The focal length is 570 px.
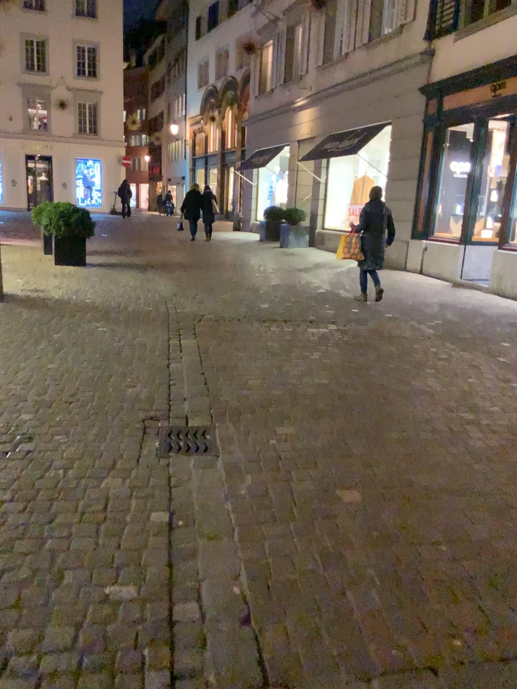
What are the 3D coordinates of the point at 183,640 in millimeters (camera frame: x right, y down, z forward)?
(-231, 942, 1767)

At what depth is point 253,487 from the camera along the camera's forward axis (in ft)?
8.85

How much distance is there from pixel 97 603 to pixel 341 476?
4.43 ft

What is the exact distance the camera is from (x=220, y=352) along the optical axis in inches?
192

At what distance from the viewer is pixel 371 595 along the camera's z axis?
78.3 inches

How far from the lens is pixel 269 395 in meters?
3.93

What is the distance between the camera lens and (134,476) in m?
2.74

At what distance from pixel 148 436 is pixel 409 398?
1858 mm

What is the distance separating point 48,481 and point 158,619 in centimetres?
104

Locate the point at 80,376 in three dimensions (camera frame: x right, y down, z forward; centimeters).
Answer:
(-125, 28, 403)

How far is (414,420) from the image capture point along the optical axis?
361 cm

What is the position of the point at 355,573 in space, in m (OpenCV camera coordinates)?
(0.36, 0.87, 2.10)

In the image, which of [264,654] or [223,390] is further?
[223,390]

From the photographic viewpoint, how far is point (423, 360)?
493cm

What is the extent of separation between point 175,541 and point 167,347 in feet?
9.19

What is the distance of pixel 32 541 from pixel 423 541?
1542 millimetres

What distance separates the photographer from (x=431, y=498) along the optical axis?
2.66 m

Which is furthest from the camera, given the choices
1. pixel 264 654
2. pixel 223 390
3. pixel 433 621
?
pixel 223 390

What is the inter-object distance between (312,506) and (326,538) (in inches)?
9.8

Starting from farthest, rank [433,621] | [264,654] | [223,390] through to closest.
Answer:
[223,390], [433,621], [264,654]

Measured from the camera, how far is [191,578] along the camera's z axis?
204cm

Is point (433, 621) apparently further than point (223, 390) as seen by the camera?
No
